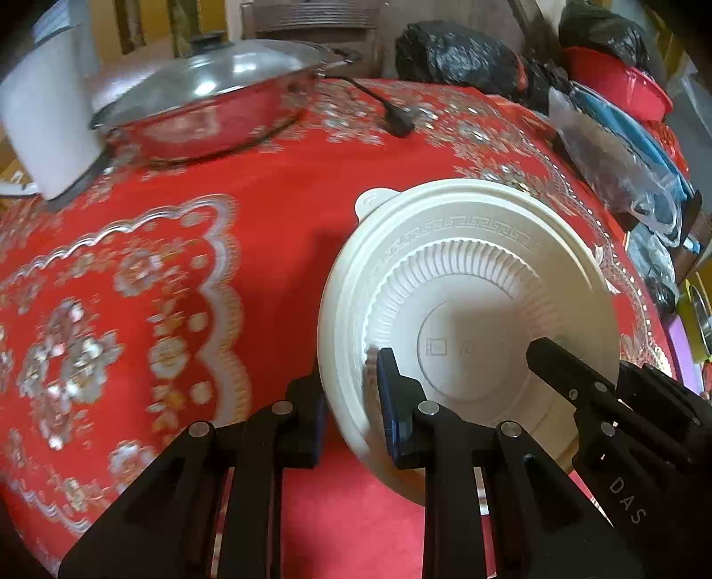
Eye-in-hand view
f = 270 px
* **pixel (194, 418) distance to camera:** 12.1 centimeters.
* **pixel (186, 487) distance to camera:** 4.4 centimeters.
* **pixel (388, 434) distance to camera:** 7.6 centimeters.
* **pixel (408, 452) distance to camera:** 6.6 centimeters.
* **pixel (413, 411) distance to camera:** 7.7 centimeters.
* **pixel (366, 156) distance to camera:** 23.7 centimeters.
